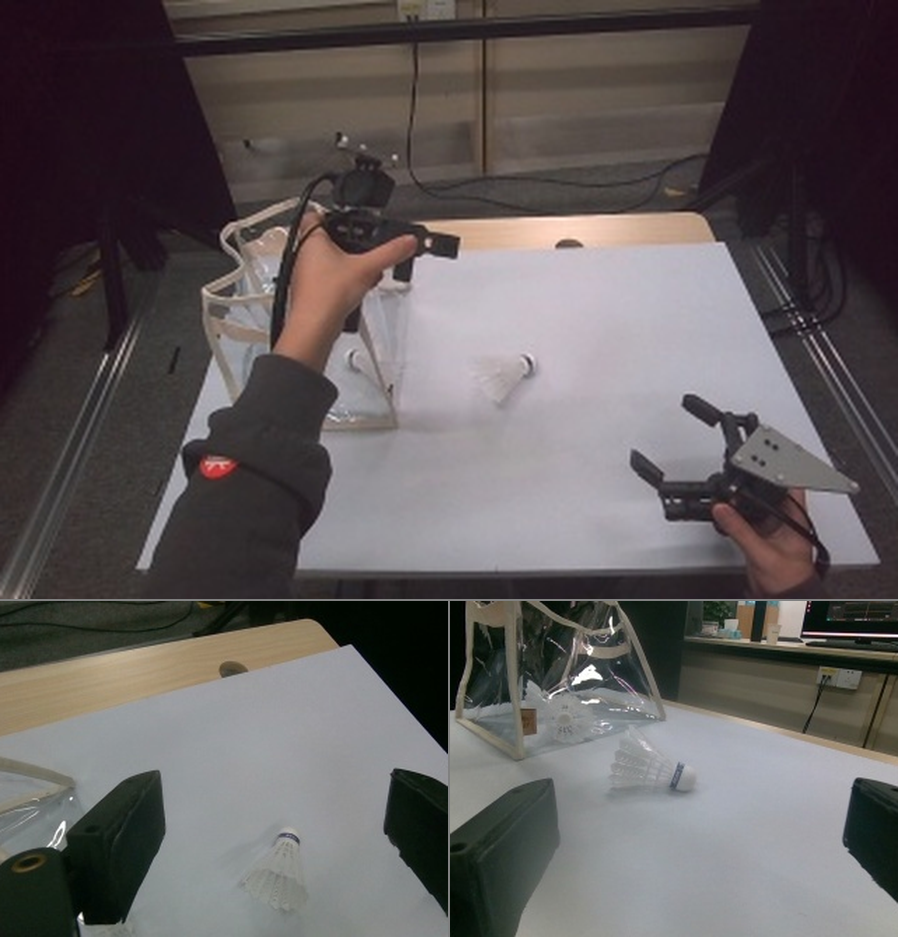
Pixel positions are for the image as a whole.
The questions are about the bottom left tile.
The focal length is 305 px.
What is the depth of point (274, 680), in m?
0.463
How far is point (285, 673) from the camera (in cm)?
47.9
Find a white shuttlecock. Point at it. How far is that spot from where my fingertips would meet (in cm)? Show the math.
Where the fingertips would meet: pixel (271, 789), depth ≈ 11.4 cm
White shuttlecock: pixel (279, 875), depth ≈ 32.6 cm
Ahead = object depth - fingertip depth = 32.6 - 11.4 = 21.2 cm
Right of the fingertips ≈ 2.7 cm
Down from the fingertips ≈ 10.6 cm
Distance = √(ahead² + right² + down²) = √(21.2² + 2.7² + 10.6²) = 23.9 cm
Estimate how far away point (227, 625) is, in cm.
150.2
